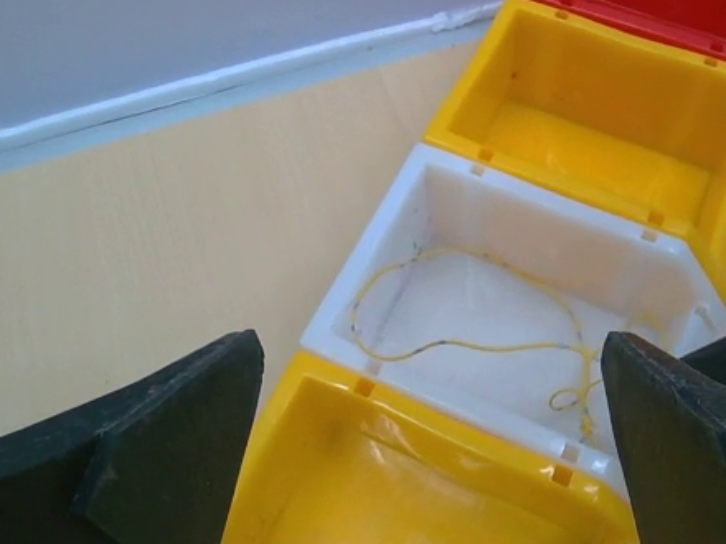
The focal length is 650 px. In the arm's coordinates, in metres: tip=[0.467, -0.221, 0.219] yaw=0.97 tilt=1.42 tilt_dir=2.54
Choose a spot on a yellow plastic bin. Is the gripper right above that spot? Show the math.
Yellow plastic bin: pixel (644, 129)
Going straight down, the gripper lands at: (440, 508)
Error right in the image ≈ 0.128 m
Error up in the image ≈ 0.226 m
Image right, in the arm's axes = (cos(yaw), sin(yaw)) = (cos(0.97), sin(0.97)) = (0.565, 0.825)
Image up, in the arm's axes = (-sin(yaw), cos(yaw)) = (-0.825, 0.565)
Move = error right × image right + error up × image up = 0.128 × (0.565, 0.825) + 0.226 × (-0.825, 0.565) = (-0.114, 0.233) m
New position = tip + move = (0.467, -0.221) + (-0.114, 0.233) = (0.353, 0.012) m
Distance to move = √((-0.114)² + 0.233²) = 0.259 m
Lined up (within 0.02 m)? 0.259 ≥ 0.02, so no
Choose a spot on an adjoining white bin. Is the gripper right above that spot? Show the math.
Adjoining white bin: pixel (622, 274)
Going straight down, the gripper lands at: (440, 508)
Error right in the image ≈ 0.093 m
Error up in the image ≈ 0.106 m
Image right, in the arm's axes = (cos(yaw), sin(yaw)) = (cos(0.97), sin(0.97)) = (0.565, 0.825)
Image up, in the arm's axes = (-sin(yaw), cos(yaw)) = (-0.825, 0.565)
Move = error right × image right + error up × image up = 0.093 × (0.565, 0.825) + 0.106 × (-0.825, 0.565) = (-0.035, 0.137) m
New position = tip + move = (0.467, -0.221) + (-0.035, 0.137) = (0.432, -0.084) m
Distance to move = √((-0.035)² + 0.137²) = 0.141 m
Lined up (within 0.02 m)? 0.141 ≥ 0.02, so no
